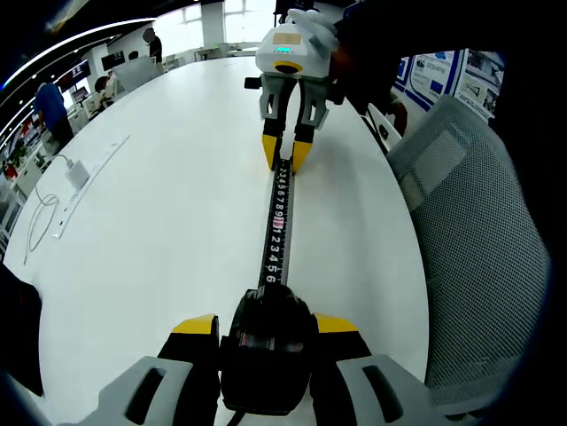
[request] I want to know how far the tape measure case located at (x=265, y=356) is from the camera. (Unit: inches) Format: JSON
[reply] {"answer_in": 2.8}
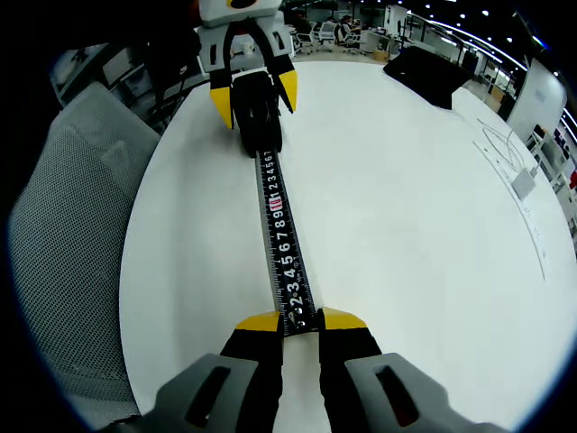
[request] I want to know how far the blade located at (x=280, y=234) is from the camera. (Unit: inches) Format: JSON
[reply] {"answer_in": 5.8}
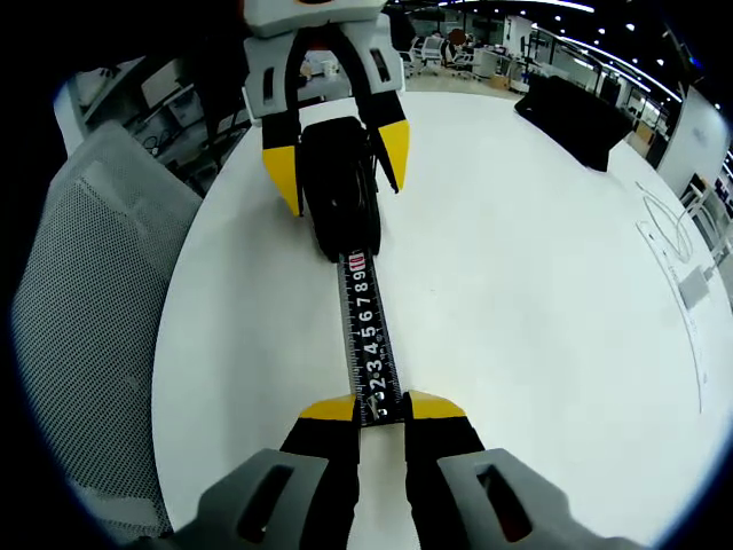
[request] I want to know how far the blade located at (x=367, y=327) is from the camera. (Unit: inches) Format: JSON
[reply] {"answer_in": 5.5}
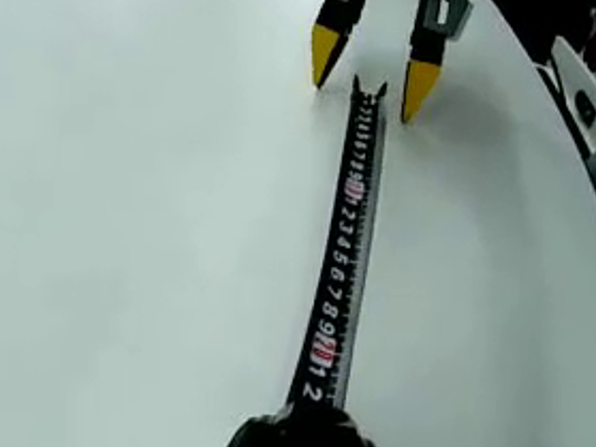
[request] I want to know how far the blade located at (x=338, y=266) is from the camera. (Unit: inches) Format: JSON
[reply] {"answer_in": 8.6}
